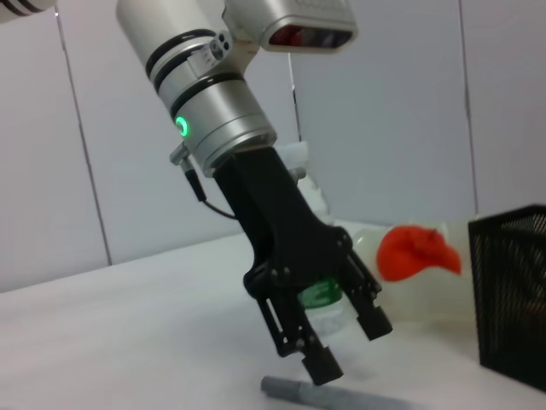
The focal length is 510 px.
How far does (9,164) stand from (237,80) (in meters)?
0.589

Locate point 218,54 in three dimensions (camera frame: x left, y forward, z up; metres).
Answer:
(0.038, 0.330, 0.097)

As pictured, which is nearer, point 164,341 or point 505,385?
point 505,385

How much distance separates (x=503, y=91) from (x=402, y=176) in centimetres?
21.6

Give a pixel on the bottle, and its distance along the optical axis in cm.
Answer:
[320,297], 45.9 cm

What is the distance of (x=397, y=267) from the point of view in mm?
531

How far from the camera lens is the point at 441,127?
73.2 cm

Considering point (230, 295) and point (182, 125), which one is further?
point (230, 295)

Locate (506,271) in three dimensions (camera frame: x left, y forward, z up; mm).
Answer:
(-149, 341, -43)

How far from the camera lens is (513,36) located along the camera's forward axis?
2.017ft

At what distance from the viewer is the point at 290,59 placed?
1.005m

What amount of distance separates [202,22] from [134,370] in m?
0.300

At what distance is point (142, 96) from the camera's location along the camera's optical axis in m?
0.879

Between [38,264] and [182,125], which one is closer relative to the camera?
[182,125]

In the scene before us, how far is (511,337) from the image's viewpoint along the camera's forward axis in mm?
350

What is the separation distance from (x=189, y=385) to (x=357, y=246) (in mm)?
252

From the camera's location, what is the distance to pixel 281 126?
1.010 metres

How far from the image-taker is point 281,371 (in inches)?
16.43

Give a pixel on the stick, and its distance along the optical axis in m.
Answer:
(315, 395), 0.355 m
